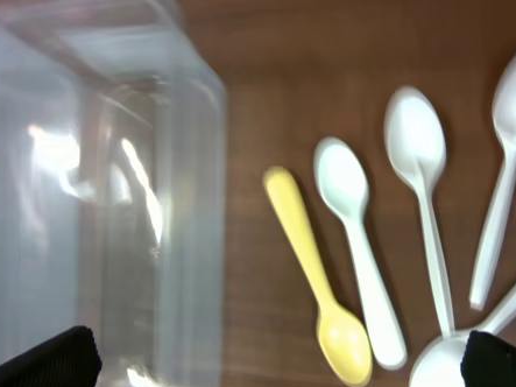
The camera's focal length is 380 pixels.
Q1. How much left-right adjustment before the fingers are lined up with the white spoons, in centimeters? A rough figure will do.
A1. 5 centimeters to the right, more or less.

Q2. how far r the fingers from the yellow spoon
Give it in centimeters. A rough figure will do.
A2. I estimate 18 centimeters.

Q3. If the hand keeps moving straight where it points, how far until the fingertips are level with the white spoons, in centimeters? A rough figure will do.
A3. About 16 centimeters.

